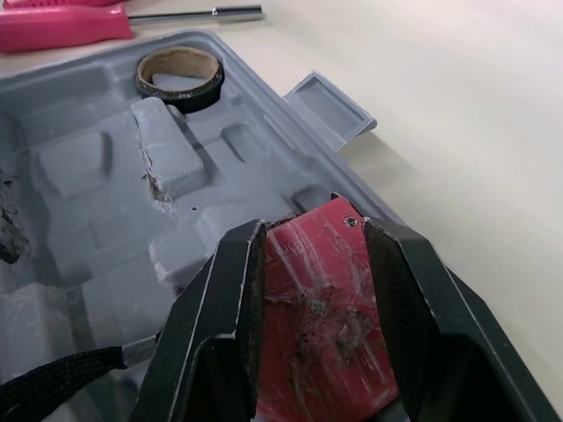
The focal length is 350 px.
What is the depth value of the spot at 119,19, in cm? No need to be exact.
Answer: About 20 centimetres
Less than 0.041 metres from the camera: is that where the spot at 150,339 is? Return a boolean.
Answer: False
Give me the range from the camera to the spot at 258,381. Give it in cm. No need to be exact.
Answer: About 7 centimetres
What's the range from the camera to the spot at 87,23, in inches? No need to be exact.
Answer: About 8 inches
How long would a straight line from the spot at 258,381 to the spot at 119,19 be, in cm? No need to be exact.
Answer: About 22 centimetres
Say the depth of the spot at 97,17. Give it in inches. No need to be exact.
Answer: About 8 inches
